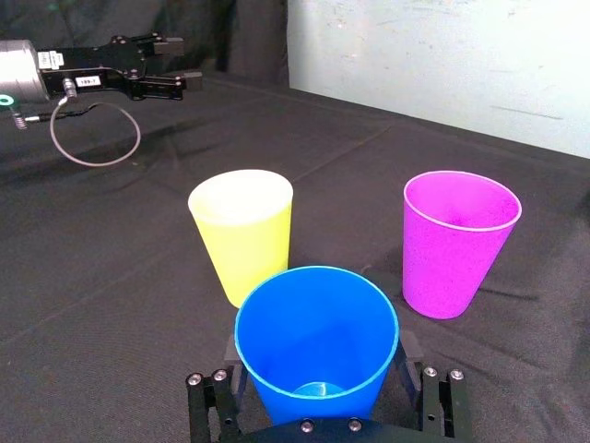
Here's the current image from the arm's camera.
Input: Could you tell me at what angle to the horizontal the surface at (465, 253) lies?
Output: About 83 degrees
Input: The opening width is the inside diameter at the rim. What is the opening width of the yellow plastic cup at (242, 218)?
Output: About 5.9 cm
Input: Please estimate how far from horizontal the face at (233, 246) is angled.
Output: About 80 degrees
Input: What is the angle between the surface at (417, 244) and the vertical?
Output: About 7 degrees
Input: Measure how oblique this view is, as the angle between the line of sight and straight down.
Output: About 55 degrees
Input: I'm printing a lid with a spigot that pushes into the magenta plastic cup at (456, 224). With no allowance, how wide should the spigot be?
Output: About 6.1 cm
